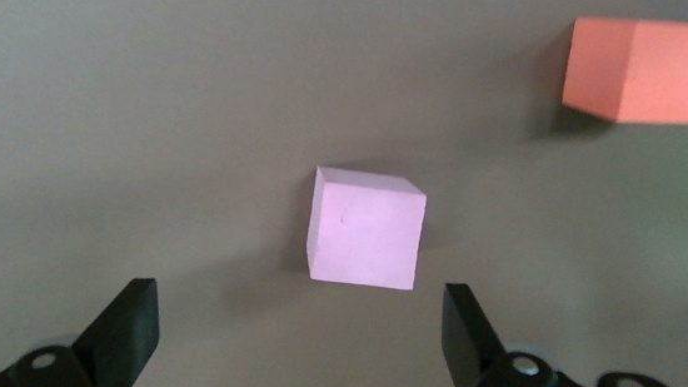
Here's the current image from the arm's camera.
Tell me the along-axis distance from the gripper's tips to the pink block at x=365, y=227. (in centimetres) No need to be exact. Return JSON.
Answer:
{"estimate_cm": 12}
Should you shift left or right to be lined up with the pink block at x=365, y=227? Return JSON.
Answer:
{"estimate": "right"}
